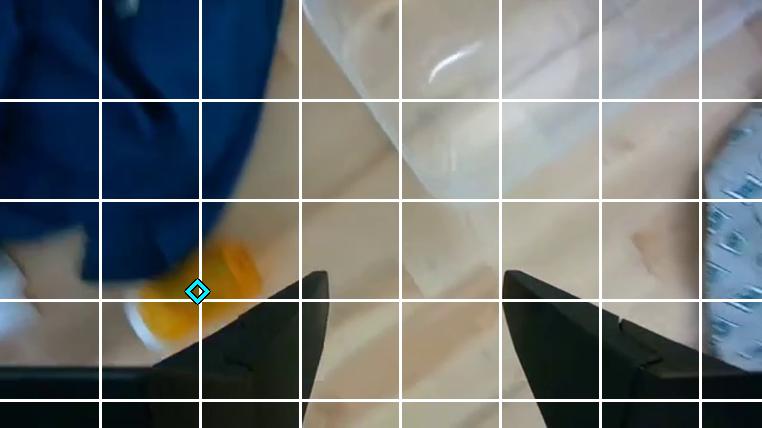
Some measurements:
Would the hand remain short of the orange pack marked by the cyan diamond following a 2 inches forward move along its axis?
Yes.
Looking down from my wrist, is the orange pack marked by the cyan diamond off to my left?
Yes.
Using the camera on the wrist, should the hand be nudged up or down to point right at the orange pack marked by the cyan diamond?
Down.
